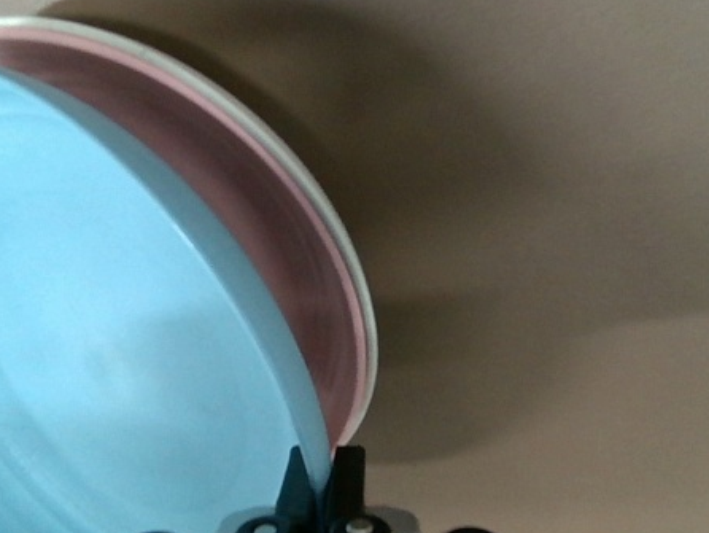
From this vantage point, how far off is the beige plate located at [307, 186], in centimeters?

about 14.6 centimeters

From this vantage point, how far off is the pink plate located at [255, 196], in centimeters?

about 14.5 centimeters

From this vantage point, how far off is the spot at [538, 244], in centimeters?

about 19.1 centimeters

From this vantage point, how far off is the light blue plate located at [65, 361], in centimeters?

about 17.6 centimeters

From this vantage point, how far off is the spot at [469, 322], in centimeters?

about 21.4 centimeters

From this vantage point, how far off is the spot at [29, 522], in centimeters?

about 19.5 centimeters

